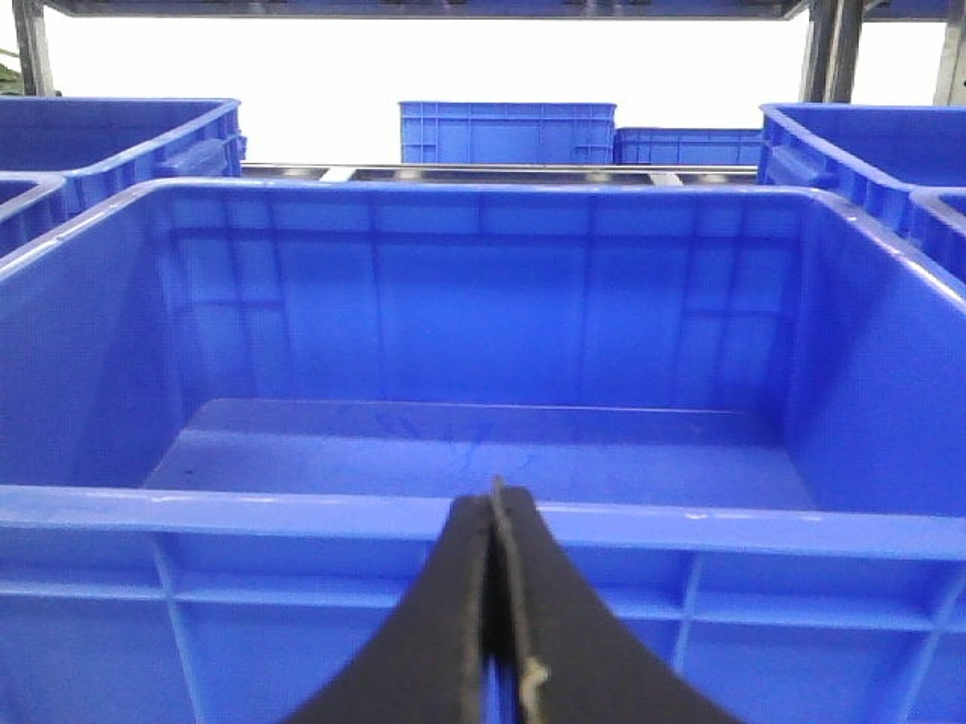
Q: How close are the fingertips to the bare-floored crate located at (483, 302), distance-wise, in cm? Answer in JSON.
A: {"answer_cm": 38.5}
